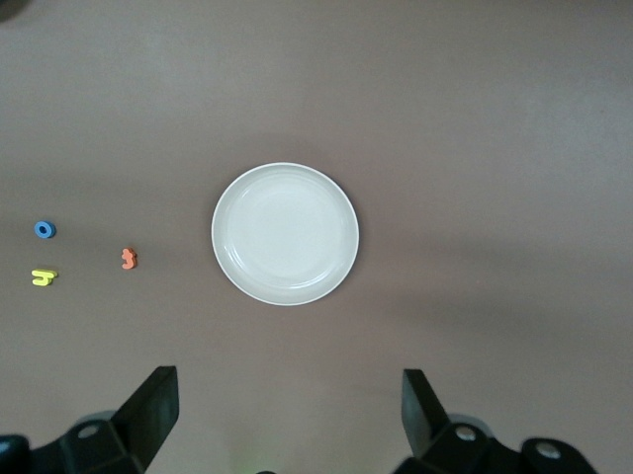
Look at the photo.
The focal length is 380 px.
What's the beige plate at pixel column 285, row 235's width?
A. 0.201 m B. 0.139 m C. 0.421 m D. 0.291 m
A. 0.201 m

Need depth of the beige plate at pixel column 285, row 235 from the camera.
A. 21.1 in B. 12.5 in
A. 21.1 in

